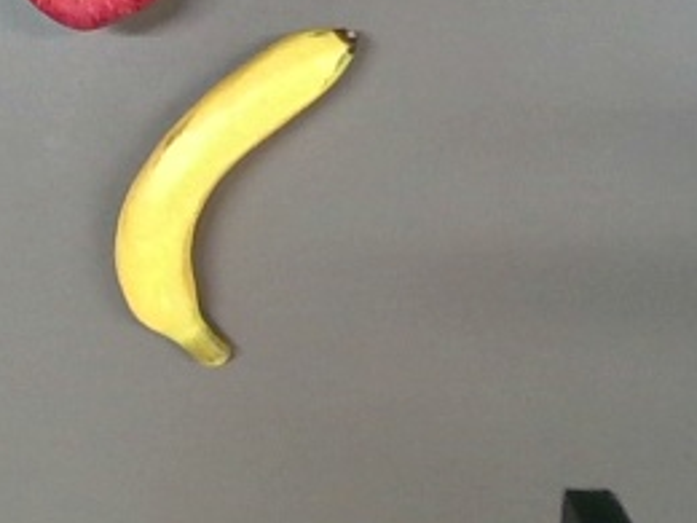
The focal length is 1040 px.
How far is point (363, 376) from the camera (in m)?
0.571
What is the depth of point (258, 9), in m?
0.546
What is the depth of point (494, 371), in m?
0.568
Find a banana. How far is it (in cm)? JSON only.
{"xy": [213, 164], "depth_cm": 52.2}
